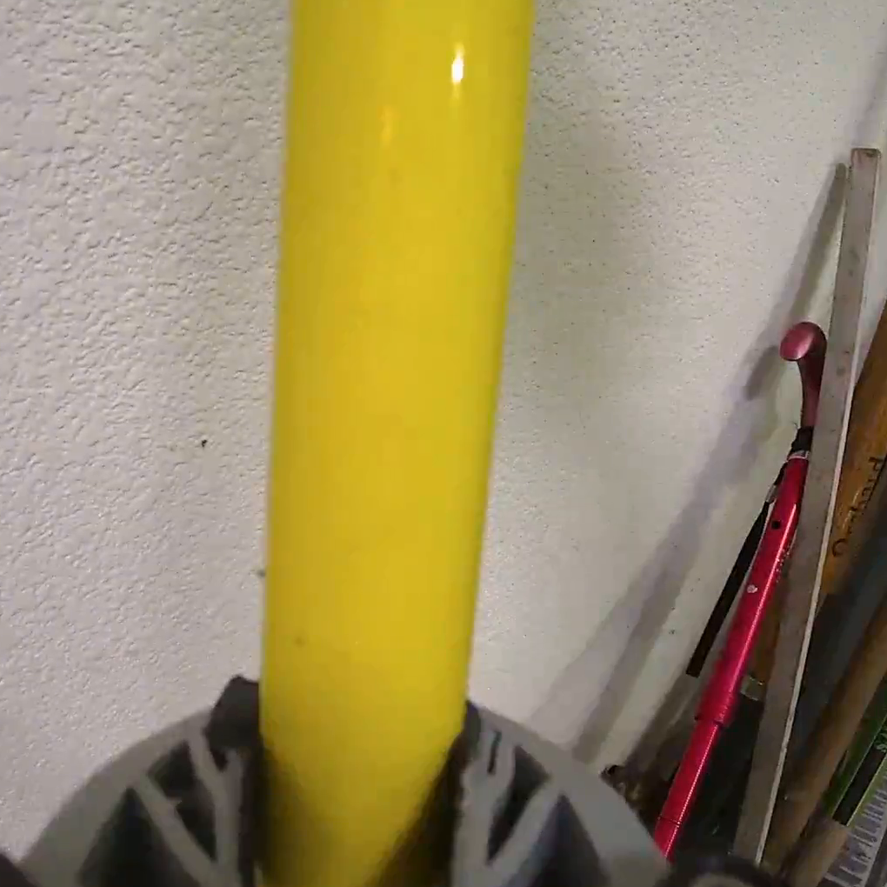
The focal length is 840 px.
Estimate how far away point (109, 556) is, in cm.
31.1
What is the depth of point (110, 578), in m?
0.317
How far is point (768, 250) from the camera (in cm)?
51.8
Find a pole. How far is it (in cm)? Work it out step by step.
Position in the image: (393, 236)
Edges: (274, 373), (498, 385)
Size in pixels = sqrt((498 - 274)^2 + (385 - 373)^2) = 224 px
Actual size ≈ 2.8 cm
Distance = focal length * actual size / size in pixels = 840 * 2.8 / 224 = 10.5 cm
